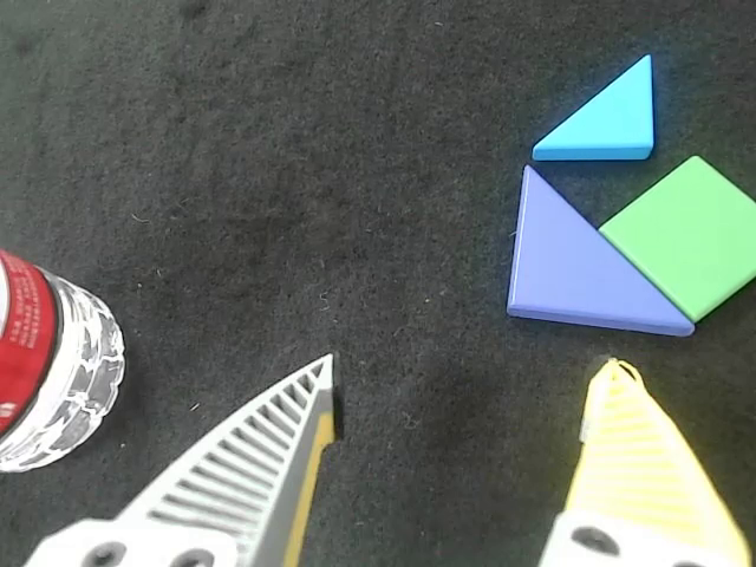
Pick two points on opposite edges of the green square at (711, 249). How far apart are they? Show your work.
Real size ≈ 3.4 cm
Opposite edges: (648, 189), (746, 283)
Size in pixels = √((746 - 648)² + (283 - 189)²) = 136 px
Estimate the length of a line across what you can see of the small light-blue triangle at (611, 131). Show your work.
Real size ≈ 2.3 cm
Opposite edges: (587, 101), (634, 160)
Size in pixels = √((634 - 587)² + (160 - 101)²) = 75 px
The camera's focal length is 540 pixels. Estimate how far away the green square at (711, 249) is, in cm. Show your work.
Distance from the camera = focal length · real size / size in pixels = 540 · 3.4 / 136 = 13.5 cm
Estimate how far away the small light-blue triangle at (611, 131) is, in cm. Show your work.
Distance from the camera = focal length · real size / size in pixels = 540 · 2.3 / 75 = 16.6 cm
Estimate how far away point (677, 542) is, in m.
0.073
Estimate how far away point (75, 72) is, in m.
0.231
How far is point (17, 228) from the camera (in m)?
0.208
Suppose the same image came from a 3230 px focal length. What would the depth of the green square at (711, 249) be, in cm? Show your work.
Distance from the camera = focal length · real size / size in pixels = 3230 · 3.4 / 136 = 80.8 cm
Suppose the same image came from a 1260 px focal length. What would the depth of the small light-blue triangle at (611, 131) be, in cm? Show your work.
Distance from the camera = focal length · real size / size in pixels = 1260 · 2.3 / 75 = 38.6 cm
